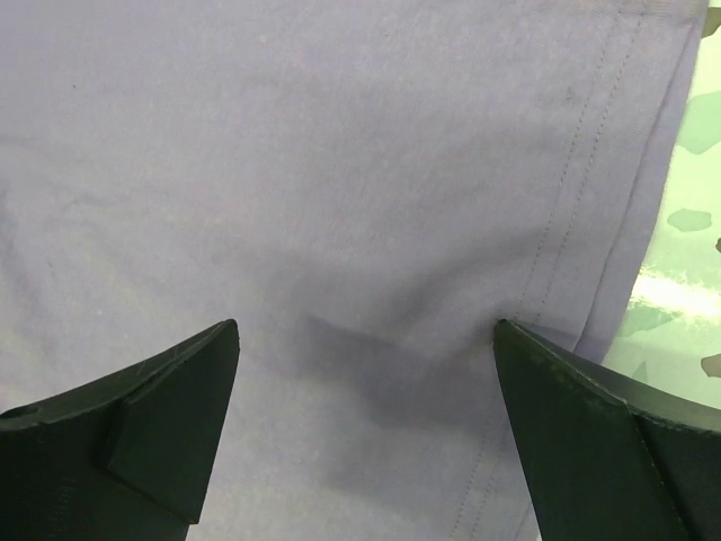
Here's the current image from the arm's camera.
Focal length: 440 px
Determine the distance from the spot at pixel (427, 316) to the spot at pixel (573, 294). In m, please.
Just about 0.049 m.
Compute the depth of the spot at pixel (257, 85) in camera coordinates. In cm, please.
Somewhere near 17.0 cm.
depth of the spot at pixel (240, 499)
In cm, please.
Approximately 19.0 cm.
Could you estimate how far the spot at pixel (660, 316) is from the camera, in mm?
139 mm from the camera.
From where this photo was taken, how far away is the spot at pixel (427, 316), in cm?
Estimated at 16.0 cm.
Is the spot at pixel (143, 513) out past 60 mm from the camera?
yes
